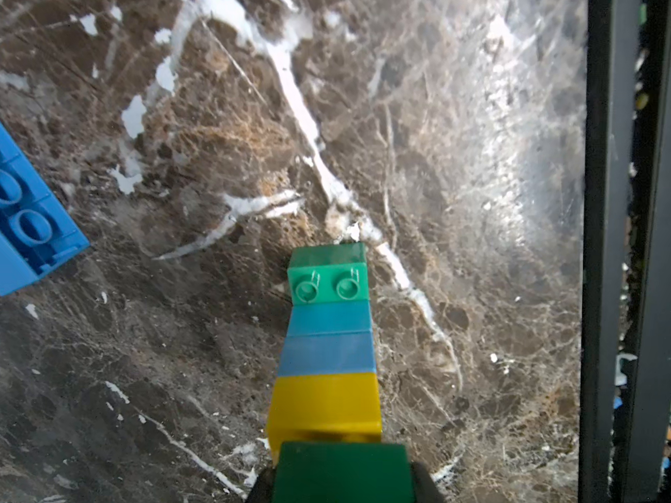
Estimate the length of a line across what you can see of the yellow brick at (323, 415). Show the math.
Actual span ≈ 3.1 cm
Opposite edges: (267, 421), (380, 409)
Span in the image = √((380 - 267)² + (421 - 409)²) = 114 px
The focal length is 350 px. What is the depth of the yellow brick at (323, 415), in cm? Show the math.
Distance from the camera = focal length × actual span / span in the image = 350 × 3.1 / 114 = 9.5 cm
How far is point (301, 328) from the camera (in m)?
0.123
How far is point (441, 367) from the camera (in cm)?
18.2
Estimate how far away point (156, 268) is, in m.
0.160
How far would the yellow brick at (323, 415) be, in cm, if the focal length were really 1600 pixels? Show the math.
Distance from the camera = focal length × actual span / span in the image = 1600 × 3.1 / 114 = 43.5 cm
